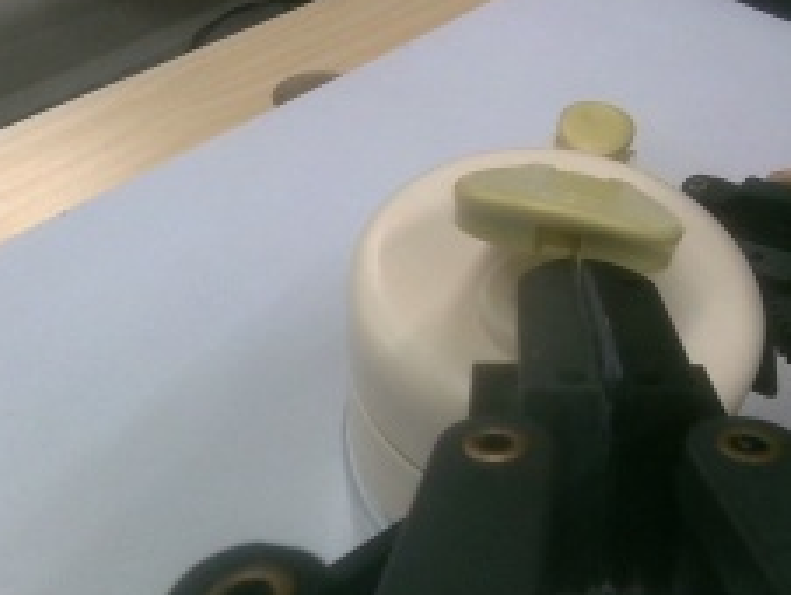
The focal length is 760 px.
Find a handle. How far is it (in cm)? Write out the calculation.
Location: (568, 208)
Edges: (457, 204), (683, 230)
Size in pixels = √((683 - 457)² + (230 - 204)²) = 227 px
True size ≈ 3.0 cm
Distance from the camera = focal length × true size / size in pixels = 760 × 3.0 / 227 = 10.0 cm
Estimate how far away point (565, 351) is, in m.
0.09
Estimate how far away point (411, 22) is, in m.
0.49
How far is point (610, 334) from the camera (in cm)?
8.8
